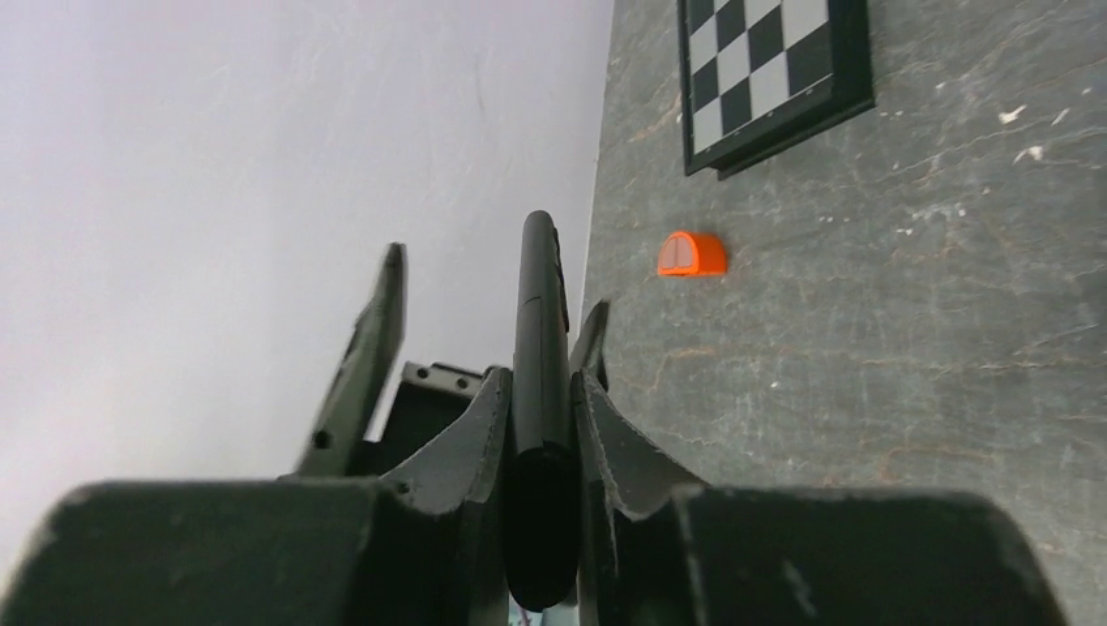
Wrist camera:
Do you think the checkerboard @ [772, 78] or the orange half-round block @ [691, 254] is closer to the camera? The checkerboard is in front.
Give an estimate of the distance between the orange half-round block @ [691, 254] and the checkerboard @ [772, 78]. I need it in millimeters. Approximately 153 mm.
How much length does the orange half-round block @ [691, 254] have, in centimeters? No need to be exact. 6 cm, roughly.
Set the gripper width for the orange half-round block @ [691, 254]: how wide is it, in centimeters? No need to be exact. It's about 4 cm across.
